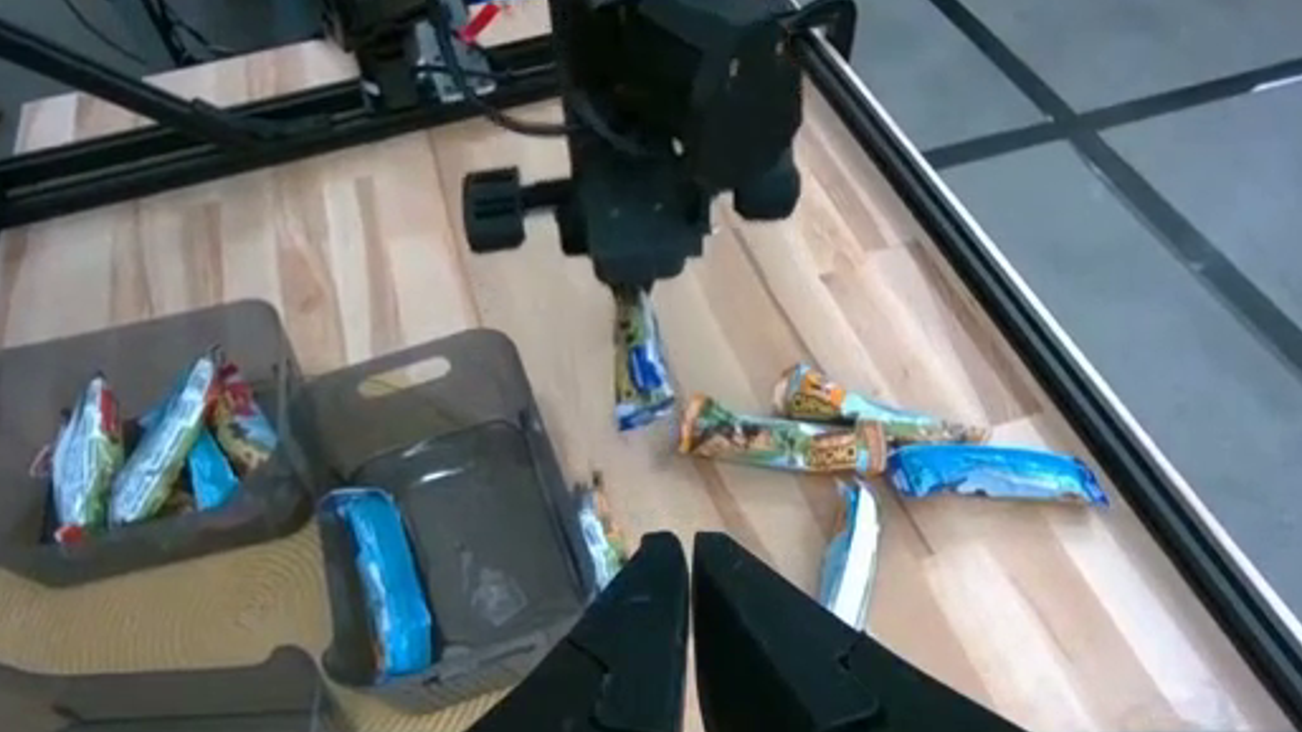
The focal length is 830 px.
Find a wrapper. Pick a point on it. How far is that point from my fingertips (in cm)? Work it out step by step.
Where the fingertips would meet: at (703, 575), depth ≈ 10.9 cm
Wrapper: at (743, 439), depth ≈ 51.9 cm
Ahead = object depth - fingertip depth = 51.9 - 10.9 = 41.0 cm
Right of the fingertips ≈ 6.5 cm
Down from the fingertips ≈ -1.6 cm
Distance = sqrt(ahead^2 + right^2 + down^2) = sqrt(41.0^2 + 6.5^2 + (-1.6)^2) = 41.5 cm
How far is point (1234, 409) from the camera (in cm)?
152.5
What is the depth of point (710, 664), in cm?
9.3
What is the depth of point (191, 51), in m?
1.659
